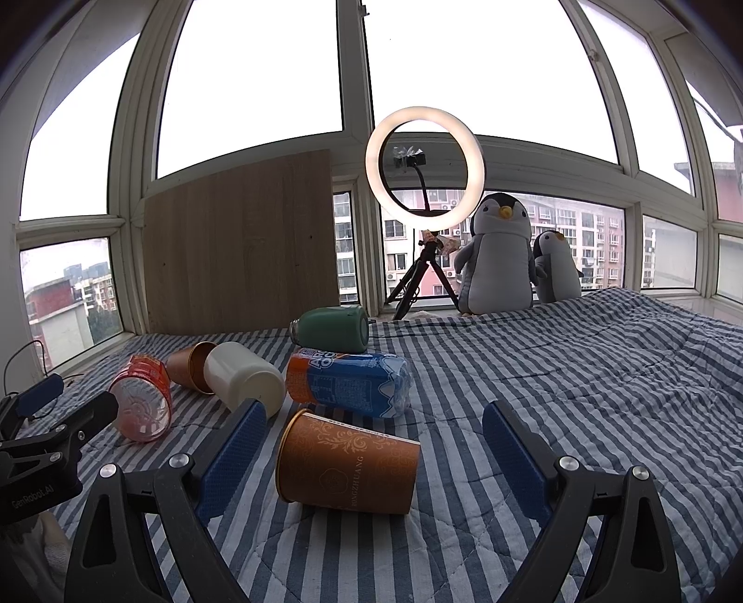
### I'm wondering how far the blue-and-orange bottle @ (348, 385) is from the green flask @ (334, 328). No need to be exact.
0.18 metres.

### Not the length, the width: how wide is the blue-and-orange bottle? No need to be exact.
0.06 metres.

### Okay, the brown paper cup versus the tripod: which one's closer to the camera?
The brown paper cup.

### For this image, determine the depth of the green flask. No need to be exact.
0.44 metres.

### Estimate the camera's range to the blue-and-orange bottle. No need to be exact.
0.27 metres.

